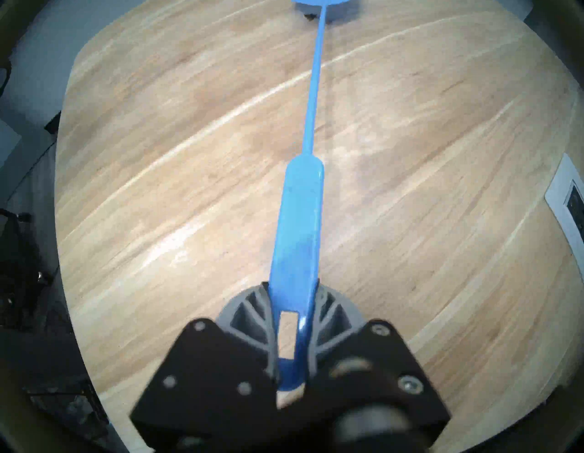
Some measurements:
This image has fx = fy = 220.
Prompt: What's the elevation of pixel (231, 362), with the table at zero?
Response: 11.1 centimeters.

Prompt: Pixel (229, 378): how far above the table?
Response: 11.6 centimeters.

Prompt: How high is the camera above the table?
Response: 18.0 centimeters.

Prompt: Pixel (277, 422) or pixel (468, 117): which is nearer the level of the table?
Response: Pixel (468, 117).

